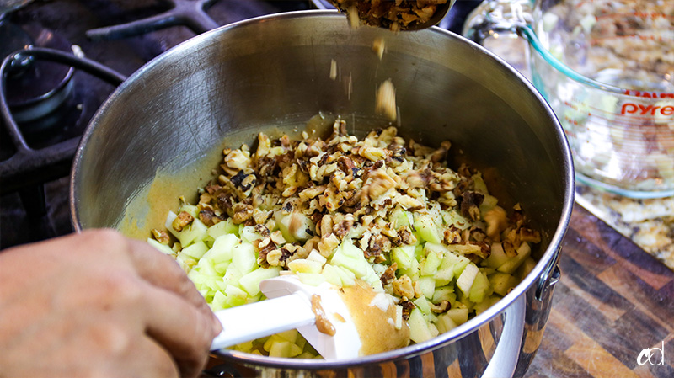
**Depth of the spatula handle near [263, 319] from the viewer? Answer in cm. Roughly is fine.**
41 cm

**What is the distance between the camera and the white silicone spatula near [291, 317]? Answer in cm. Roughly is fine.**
43 cm

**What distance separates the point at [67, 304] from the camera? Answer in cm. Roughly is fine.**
31 cm

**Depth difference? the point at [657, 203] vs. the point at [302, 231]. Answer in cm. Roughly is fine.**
9 cm

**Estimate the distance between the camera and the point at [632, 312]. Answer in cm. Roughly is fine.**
57 cm

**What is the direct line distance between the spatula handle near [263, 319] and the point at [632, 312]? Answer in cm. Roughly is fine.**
30 cm

